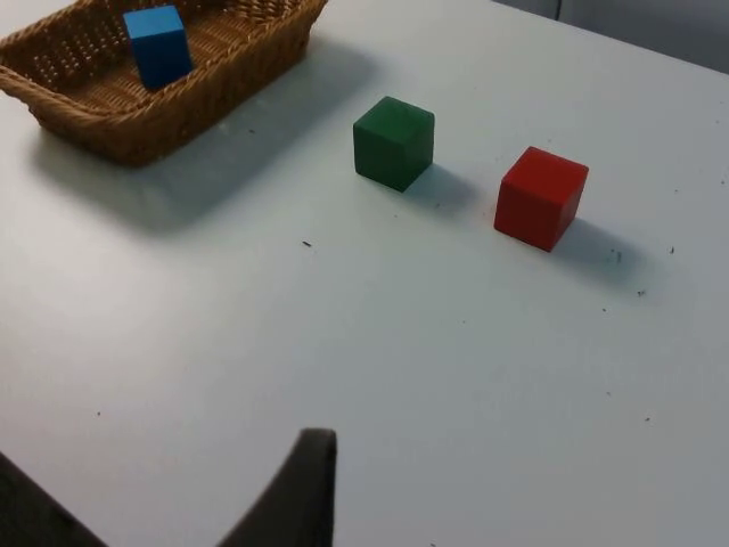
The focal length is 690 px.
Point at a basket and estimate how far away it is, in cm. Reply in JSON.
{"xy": [245, 62], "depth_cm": 62.6}
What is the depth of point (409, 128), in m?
0.560
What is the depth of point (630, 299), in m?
0.505
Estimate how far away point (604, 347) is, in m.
0.477
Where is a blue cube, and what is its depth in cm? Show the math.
Position in the image: (157, 43)
Endpoints: (133, 53), (187, 39)
Apparent span = sqrt((187 - 133)^2 + (53 - 39)^2) = 56 px
Actual span: about 5.1 cm
Depth = focal length * actual span / apparent span = 690 * 5.1 / 56 = 62.8 cm
